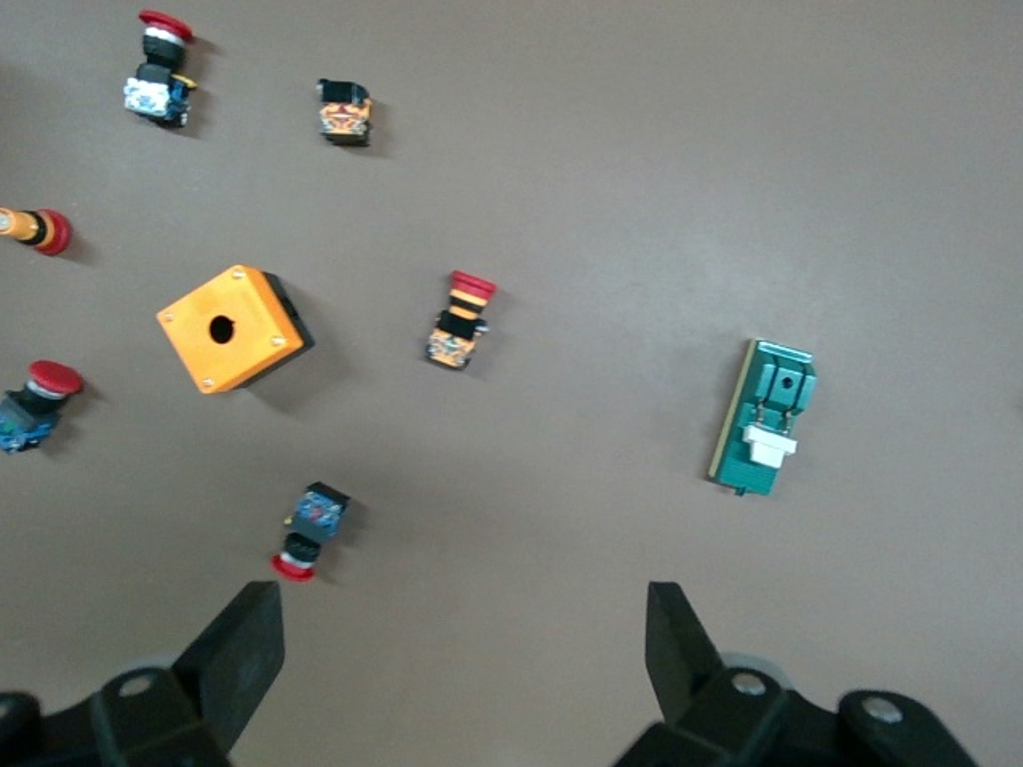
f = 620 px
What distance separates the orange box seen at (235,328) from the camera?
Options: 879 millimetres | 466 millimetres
466 millimetres
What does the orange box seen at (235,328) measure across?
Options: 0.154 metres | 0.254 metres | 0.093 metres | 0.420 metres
0.093 metres
